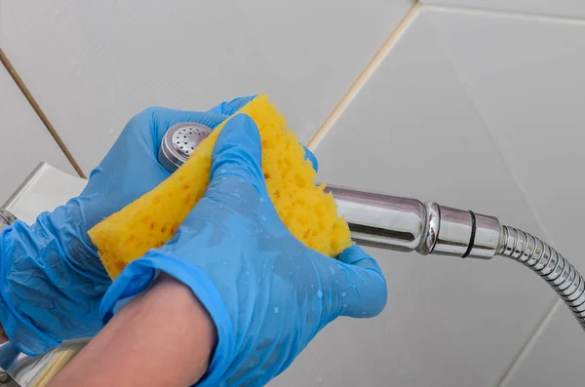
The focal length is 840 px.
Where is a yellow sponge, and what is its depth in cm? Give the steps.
Location: (194, 182)
Edges: (89, 231), (313, 178)
Size in pixels = √((313 − 89)² + (231 − 178)²) = 230 px
True size ≈ 11.3 cm
Distance = focal length × true size / size in pixels = 840 × 11.3 / 230 = 41.3 cm
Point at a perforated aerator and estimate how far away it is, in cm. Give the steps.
Location: (180, 143)
Edges: (161, 165), (200, 124)
Size in pixels = √((200 − 161)² + (165 − 124)²) = 57 px
True size ≈ 2.9 cm
Distance = focal length × true size / size in pixels = 840 × 2.9 / 57 = 42.7 cm
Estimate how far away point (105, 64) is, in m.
0.520
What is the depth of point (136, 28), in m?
0.523
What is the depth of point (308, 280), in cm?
38.0
